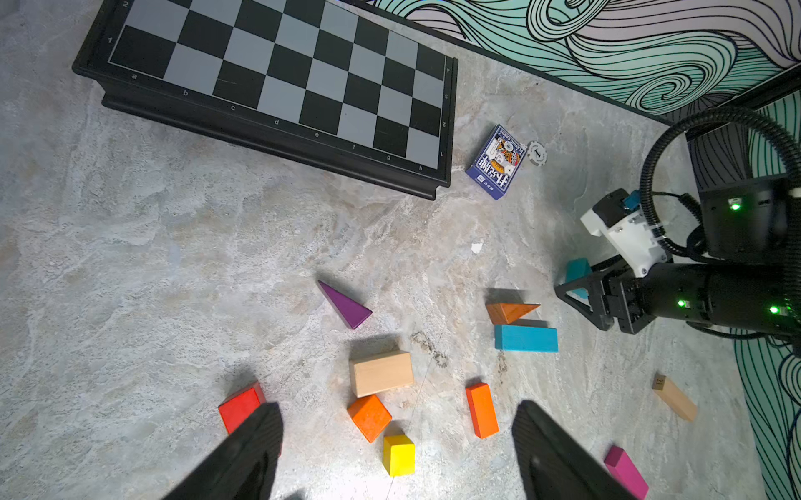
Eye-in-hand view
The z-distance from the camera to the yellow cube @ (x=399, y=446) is 11 inches.
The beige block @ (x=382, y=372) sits 11 inches from the camera.
